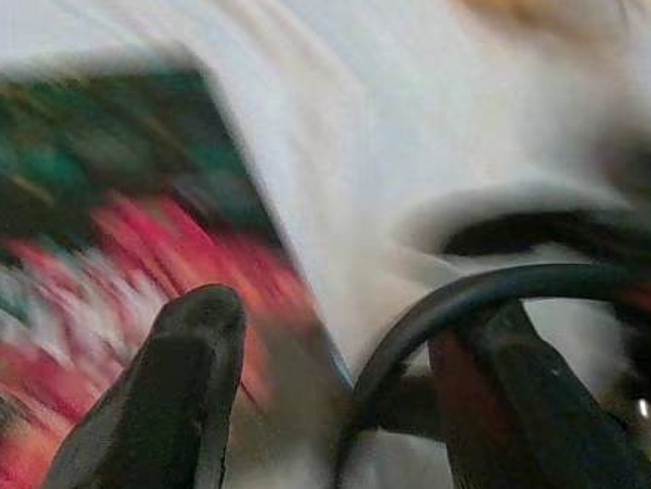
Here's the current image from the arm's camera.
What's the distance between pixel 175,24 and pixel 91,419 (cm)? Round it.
28 cm.
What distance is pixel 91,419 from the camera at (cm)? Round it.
7 cm.
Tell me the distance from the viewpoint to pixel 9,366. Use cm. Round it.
18 cm.
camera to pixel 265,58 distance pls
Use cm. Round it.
31 cm.
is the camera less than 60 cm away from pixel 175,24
Yes.
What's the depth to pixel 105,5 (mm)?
306 mm.
